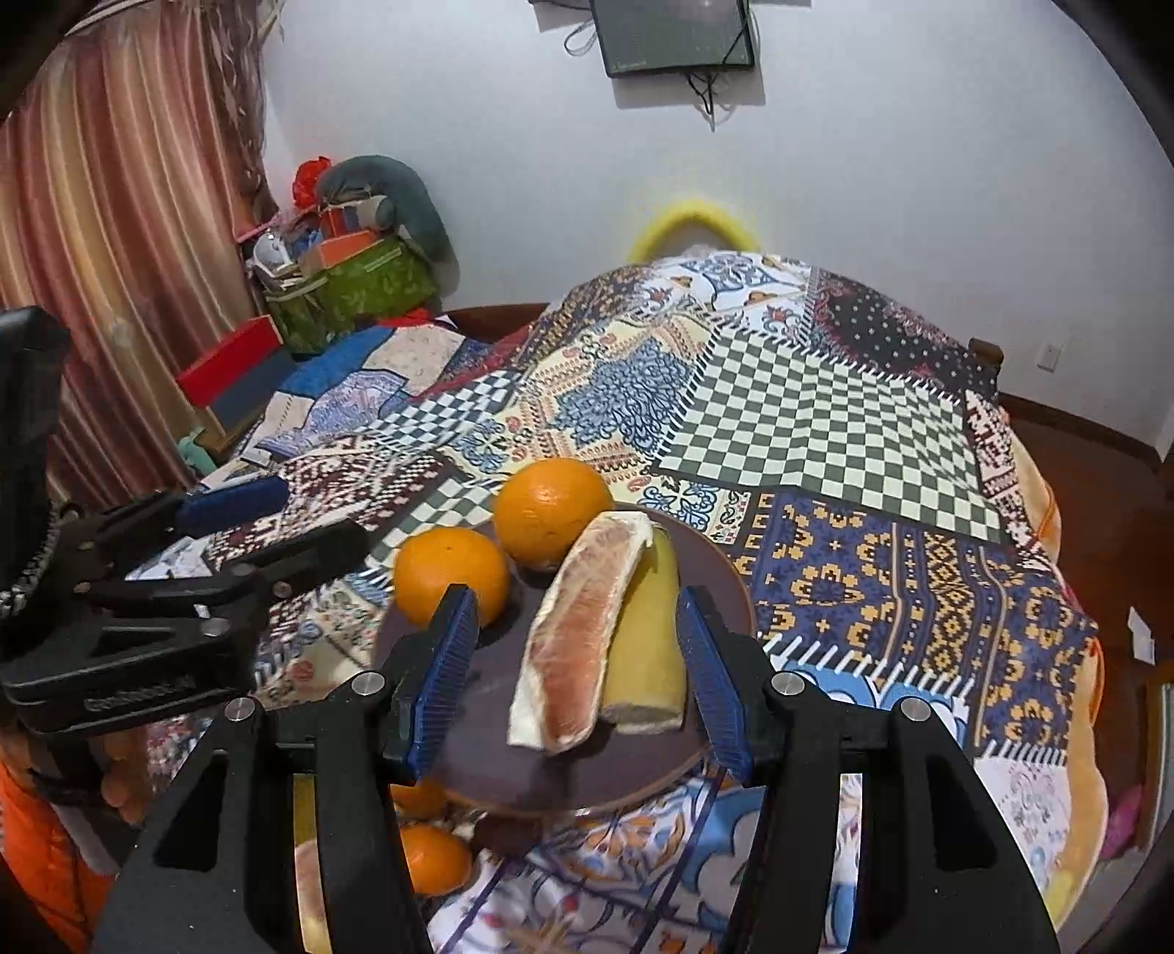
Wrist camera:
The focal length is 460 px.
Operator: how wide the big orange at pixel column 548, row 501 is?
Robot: 6.4 centimeters.
